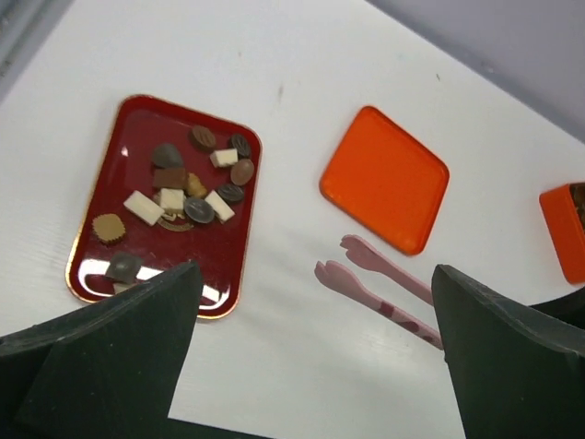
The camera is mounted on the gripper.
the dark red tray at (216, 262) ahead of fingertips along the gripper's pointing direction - 17.3 cm.
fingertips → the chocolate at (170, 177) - 34.2 cm.
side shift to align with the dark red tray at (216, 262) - Left by 12.9 cm.
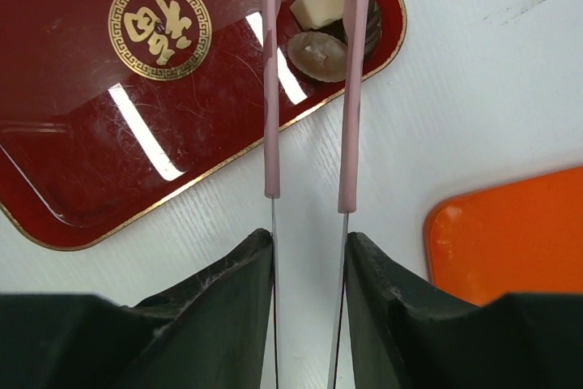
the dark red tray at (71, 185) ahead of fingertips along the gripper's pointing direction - 5.0 cm.
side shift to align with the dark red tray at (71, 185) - Left by 13.9 cm.
